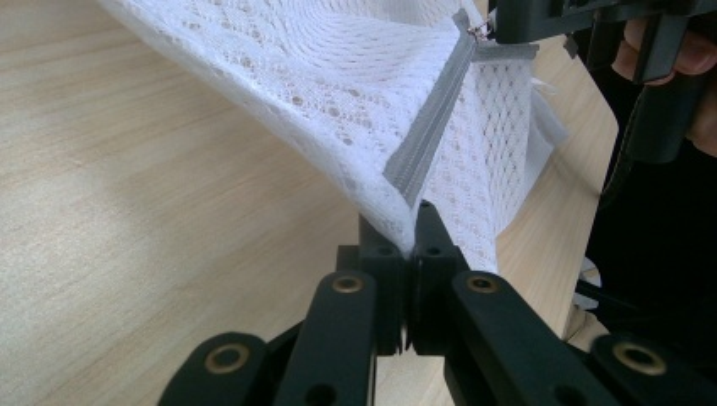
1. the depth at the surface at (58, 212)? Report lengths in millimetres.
94 mm
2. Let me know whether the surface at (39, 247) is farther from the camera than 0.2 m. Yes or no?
No
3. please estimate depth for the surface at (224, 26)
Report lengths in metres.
0.135 m
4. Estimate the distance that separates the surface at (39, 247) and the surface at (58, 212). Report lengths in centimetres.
1.0 cm
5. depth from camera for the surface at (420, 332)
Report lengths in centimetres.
8.0 cm
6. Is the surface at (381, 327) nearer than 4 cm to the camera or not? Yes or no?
No
